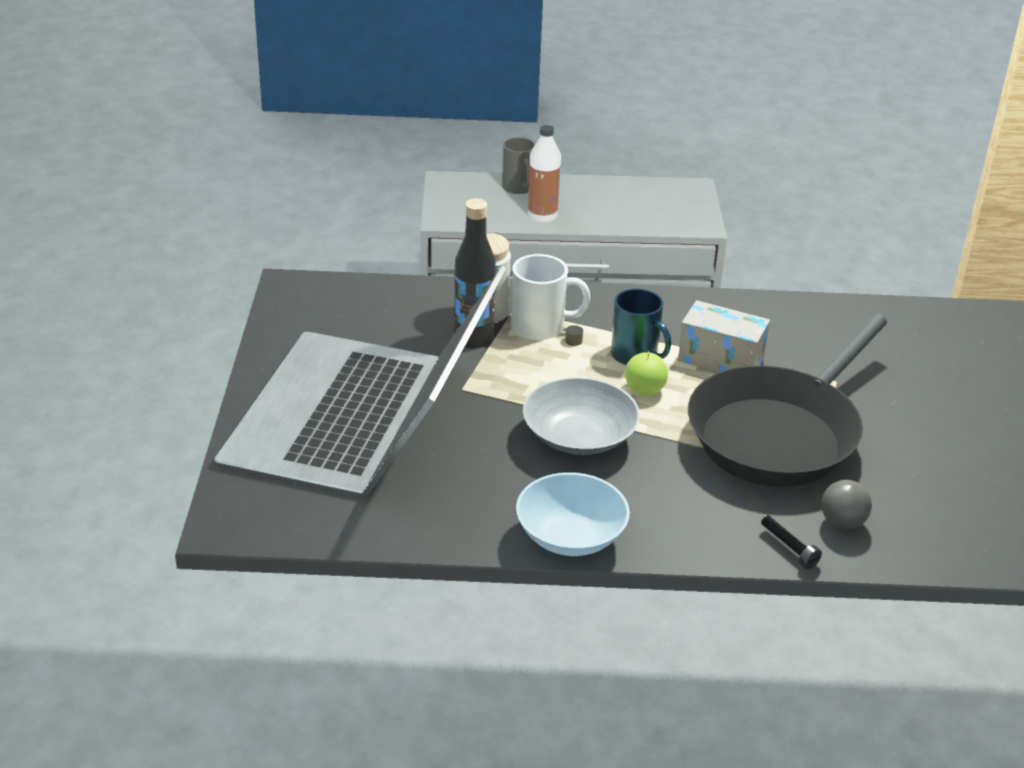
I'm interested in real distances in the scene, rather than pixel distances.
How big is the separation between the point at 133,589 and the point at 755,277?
6.153 feet

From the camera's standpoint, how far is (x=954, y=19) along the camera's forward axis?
548.5 cm

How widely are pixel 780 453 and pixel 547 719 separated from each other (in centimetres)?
92.8

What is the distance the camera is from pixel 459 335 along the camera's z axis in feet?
6.61

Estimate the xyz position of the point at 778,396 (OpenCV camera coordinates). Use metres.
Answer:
(0.383, 0.018, 2.149)

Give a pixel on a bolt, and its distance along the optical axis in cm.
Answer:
(793, 543), 188.7 cm

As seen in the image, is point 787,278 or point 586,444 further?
point 787,278

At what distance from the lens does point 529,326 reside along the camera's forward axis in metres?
2.25

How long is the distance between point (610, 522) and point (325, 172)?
8.861 feet

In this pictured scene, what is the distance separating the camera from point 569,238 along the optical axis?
3248mm

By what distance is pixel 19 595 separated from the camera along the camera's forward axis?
2.97m

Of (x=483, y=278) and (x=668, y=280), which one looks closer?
(x=483, y=278)

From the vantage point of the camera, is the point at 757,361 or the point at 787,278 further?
the point at 787,278

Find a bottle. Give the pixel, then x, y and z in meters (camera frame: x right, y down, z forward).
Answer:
(474, 275), at (-0.054, -0.157, 2.166)

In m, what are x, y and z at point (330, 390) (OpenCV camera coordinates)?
(-0.258, 0.009, 2.126)

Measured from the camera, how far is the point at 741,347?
2.17m

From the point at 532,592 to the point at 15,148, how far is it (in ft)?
7.80

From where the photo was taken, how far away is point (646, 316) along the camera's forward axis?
7.096ft

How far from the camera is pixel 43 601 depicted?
9.710 ft
